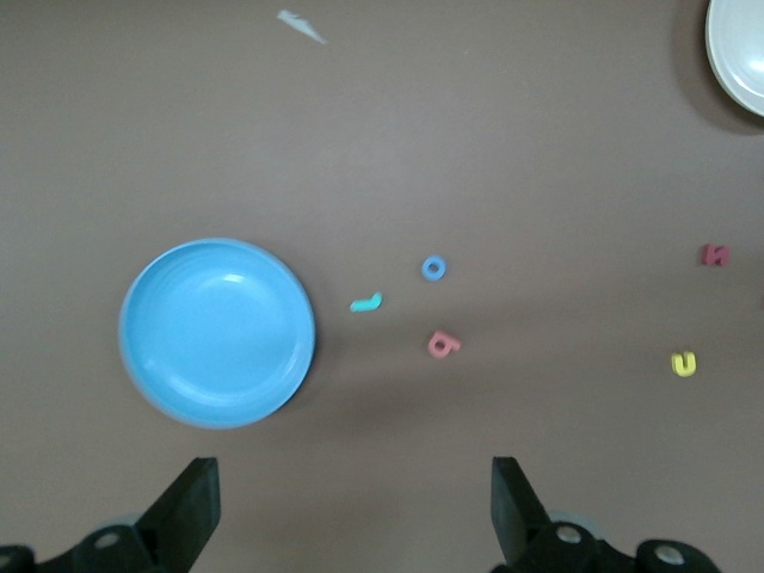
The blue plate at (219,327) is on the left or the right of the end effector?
left
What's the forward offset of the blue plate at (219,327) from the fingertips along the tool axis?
about 33.1 cm
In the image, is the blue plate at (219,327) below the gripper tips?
no
